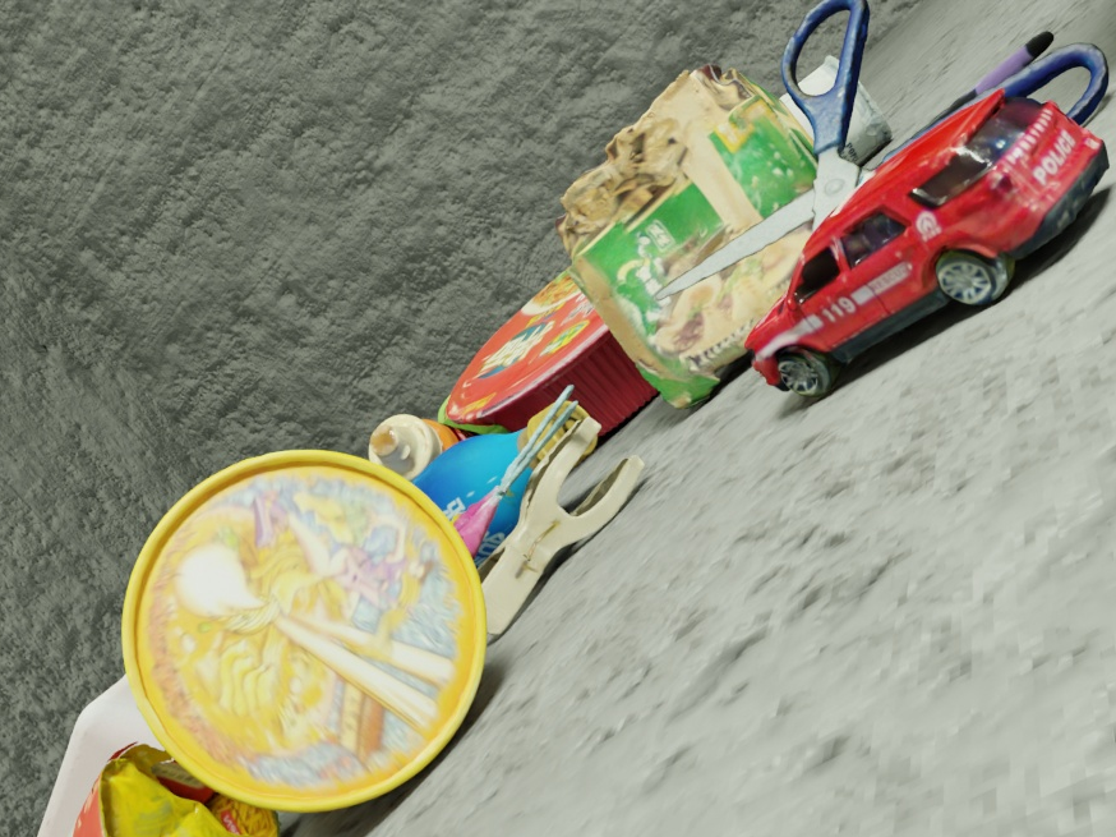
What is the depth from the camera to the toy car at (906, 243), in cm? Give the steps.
Opposite edges: (1058, 107), (777, 388)
Real span across the view ≈ 11.8 cm
Span in the image = √((1058 − 777)² + (388 − 107)²) = 397 px
Focal length ≈ 1170 px
Distance from the camera = focal length × real span / span in the image = 1170 × 11.8 / 397 = 34.8 cm
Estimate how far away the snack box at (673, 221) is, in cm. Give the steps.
Opposite edges: (796, 119), (607, 328)
Real span across the view ≈ 13.1 cm
Span in the image = √((796 − 607)² + (328 − 119)²) = 282 px
Distance from the camera = focal length × real span / span in the image = 1170 × 13.1 / 282 = 54.4 cm
